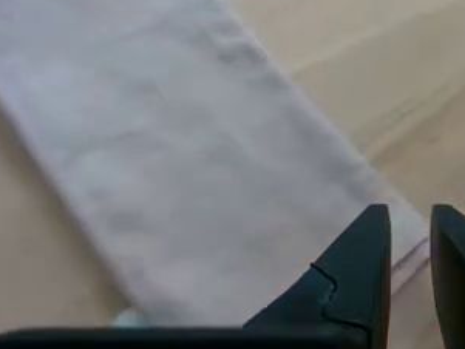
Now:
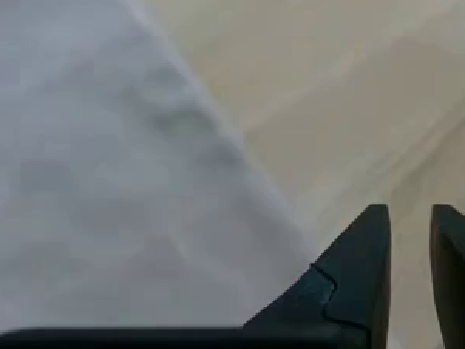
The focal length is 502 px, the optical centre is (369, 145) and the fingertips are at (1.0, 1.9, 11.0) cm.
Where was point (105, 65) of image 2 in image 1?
[184, 19]
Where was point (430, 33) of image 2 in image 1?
[439, 16]
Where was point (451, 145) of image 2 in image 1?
out of view
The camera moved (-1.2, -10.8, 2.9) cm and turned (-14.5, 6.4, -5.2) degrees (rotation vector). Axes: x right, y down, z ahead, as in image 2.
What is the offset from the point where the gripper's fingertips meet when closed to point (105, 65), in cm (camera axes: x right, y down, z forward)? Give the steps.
Match in image 1: (184, 19)
Lens distortion: small
Without the rotation = (184, 19) rotated by (14.5, -6.4, 5.2) degrees = (112, -163)
Parallax in y = -163 - 65 = -228 px
Pixels from centre = -163 - 145 = -308 px
Depth = (focal length * move down - pixels from centre * move ahead) / parallax = (502 * (-10.8) - (-308) * 2.9) / (-228) = (-5421.6 - (-893.2)) / (-228) = -4528.4 / (-228) = 19.9 cm
Right of the camera = (x - centre x) * depth / focal length = (105 - 369) * 19.9 / 502 = -10.5 cm
Down from the camera = (y - centre y) * depth / focal length = (65 - 145) * 19.9 / 502 = -3.2 cm
Offset = (right, down, depth) - fingertips = (-10.5, -3.2, 19.9) - (1.0, 1.9, 11.0) = (-11.5, -5.1, 8.9) cm
Is that point where the fingertips would close? no
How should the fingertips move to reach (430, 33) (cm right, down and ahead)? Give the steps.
Match in image 1: (439, 16)
Lens distortion: small
Without the rotation = (439, 16) rotated by (14.5, -6.4, 5.2) degrees = (405, -124)
Parallax in y = -124 - 33 = -157 px
Pixels from centre = -124 - 145 = -269 px
Depth = (focal length * move down - pixels from centre * move ahead) / parallax = (502 * (-10.8) - (-269) * 2.9) / (-157) = (-5421.6 - (-780.1)) / (-157) = -4641.5 / (-157) = 29.6 cm
Right of the camera = (x - centre x) * depth / focal length = (430 - 369) * 29.6 / 502 = 3.6 cm
Down from the camera = (y - centre y) * depth / focal length = (33 - 145) * 29.6 / 502 = -6.6 cm
Offset = (right, down, depth) - fingertips = (3.6, -6.6, 29.6) - (1.0, 1.9, 11.0) = (2.6, -8.5, 18.6) cm
Is that point where the fingertips would close? no
